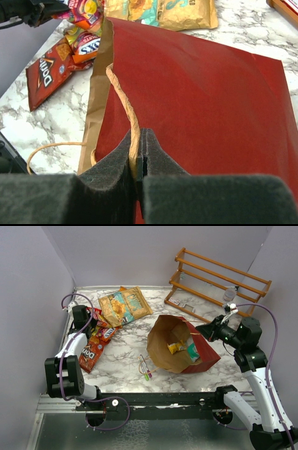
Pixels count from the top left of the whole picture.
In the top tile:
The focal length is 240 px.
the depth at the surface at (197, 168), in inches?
7.1 in
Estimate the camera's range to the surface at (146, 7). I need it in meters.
0.579 m
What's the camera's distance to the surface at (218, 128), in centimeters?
21.2 cm
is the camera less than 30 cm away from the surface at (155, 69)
yes
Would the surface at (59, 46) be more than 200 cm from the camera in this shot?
no
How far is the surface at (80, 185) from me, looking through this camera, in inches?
1.4 in
